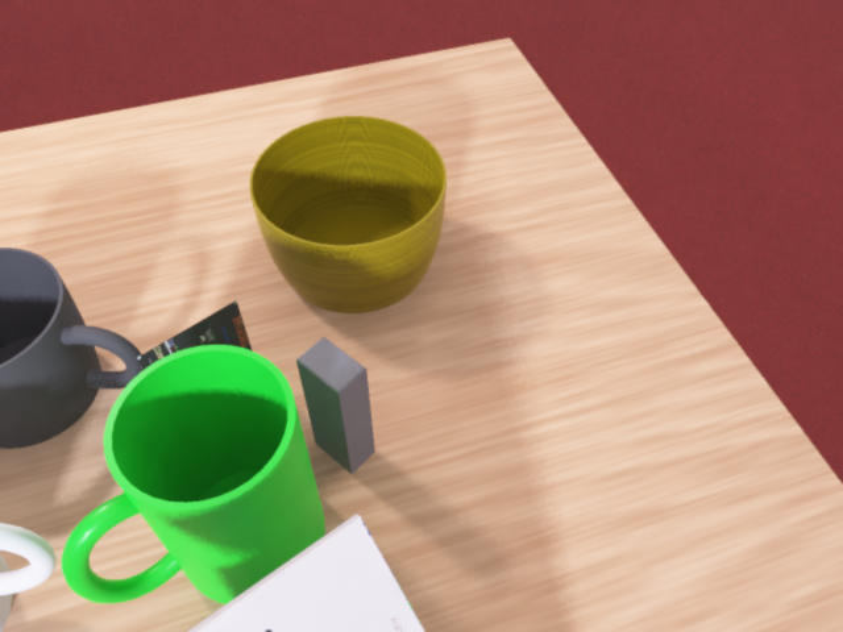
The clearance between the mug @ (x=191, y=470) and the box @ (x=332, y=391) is 0.8 inches.
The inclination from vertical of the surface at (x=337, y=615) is 50 deg.
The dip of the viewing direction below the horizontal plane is 52 deg.
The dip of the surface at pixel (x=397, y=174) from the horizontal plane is 82 deg.
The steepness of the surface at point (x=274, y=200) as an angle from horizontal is 83 deg.
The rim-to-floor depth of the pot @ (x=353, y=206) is 2.7 inches.
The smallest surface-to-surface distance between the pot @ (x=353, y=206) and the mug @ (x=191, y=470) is 4.0 inches.
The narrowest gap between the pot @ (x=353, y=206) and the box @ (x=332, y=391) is 2.7 inches.
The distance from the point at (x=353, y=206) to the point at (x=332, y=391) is 8.6 inches.
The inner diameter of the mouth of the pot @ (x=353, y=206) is 4.5 inches.
